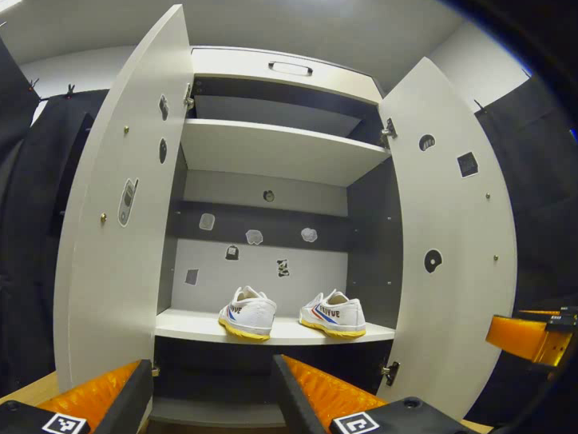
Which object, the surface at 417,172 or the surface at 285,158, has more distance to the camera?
The surface at 285,158
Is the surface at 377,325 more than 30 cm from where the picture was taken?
Yep
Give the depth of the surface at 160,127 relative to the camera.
29.2 cm
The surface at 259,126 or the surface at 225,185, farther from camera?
The surface at 225,185
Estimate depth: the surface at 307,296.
68.0 cm
